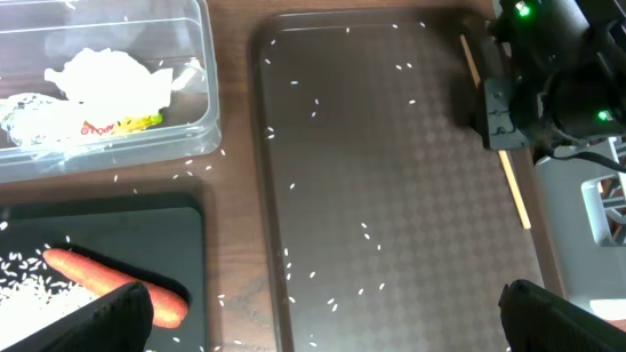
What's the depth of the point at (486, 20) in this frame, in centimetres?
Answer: Somewhere near 45.1 cm.
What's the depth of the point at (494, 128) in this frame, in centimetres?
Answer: Somewhere near 32.2 cm.
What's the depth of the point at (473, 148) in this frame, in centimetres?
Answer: Somewhere near 41.4 cm.
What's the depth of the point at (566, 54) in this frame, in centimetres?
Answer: Somewhere near 22.5 cm.
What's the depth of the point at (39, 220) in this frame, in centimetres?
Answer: Somewhere near 36.3 cm.
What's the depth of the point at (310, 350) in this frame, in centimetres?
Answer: Somewhere near 35.6 cm.
